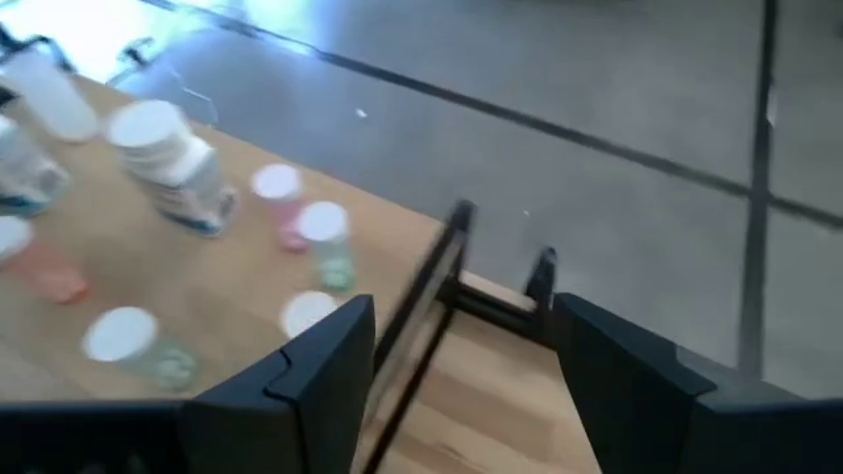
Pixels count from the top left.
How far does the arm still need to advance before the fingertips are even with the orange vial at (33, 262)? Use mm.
about 115 mm

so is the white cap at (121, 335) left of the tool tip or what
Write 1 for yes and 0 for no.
1

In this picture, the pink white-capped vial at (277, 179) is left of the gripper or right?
left

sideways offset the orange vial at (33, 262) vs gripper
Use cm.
left 22.7 cm

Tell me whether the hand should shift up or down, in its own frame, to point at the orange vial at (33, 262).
down

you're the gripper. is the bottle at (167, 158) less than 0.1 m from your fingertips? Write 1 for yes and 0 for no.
0

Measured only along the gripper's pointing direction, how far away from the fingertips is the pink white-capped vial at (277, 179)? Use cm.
about 14.6 cm

